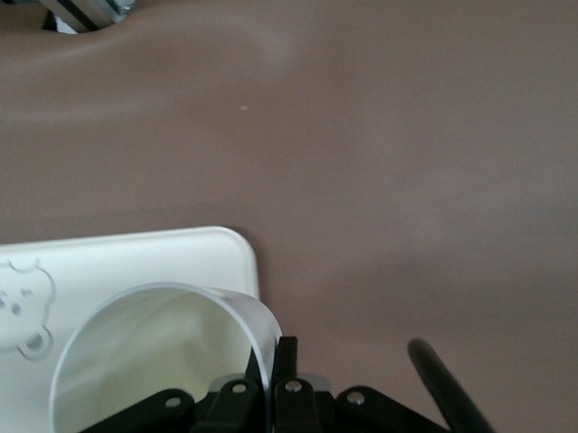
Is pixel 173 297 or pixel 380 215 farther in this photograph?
pixel 380 215

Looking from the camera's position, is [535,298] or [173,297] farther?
[535,298]

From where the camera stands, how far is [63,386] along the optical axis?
0.139m

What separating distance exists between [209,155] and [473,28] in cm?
25.9

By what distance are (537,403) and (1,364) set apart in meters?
0.465

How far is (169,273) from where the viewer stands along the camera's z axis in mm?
331

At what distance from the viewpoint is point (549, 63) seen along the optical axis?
321 mm

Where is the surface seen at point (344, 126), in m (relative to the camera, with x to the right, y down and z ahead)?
(0.049, -0.079, 0.330)

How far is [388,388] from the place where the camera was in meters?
0.317

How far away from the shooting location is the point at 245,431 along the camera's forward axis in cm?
9.5

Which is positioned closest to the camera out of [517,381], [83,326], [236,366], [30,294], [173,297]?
[83,326]

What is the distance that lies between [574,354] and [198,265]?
33.0 cm

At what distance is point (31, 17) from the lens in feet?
1.148

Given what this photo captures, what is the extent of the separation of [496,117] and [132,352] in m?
0.329

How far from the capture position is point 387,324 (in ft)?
1.050

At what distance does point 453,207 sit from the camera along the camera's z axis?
321 millimetres

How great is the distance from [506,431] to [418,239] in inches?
7.00

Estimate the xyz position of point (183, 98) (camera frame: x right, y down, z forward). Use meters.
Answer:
(-0.094, -0.105, 0.339)

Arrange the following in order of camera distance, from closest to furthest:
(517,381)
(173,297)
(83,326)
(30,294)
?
(83,326) → (173,297) → (517,381) → (30,294)

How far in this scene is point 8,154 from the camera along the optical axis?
346mm

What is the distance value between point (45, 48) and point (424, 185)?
36.4 cm

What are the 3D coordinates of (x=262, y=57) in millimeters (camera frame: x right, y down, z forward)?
(-23, -142, 337)
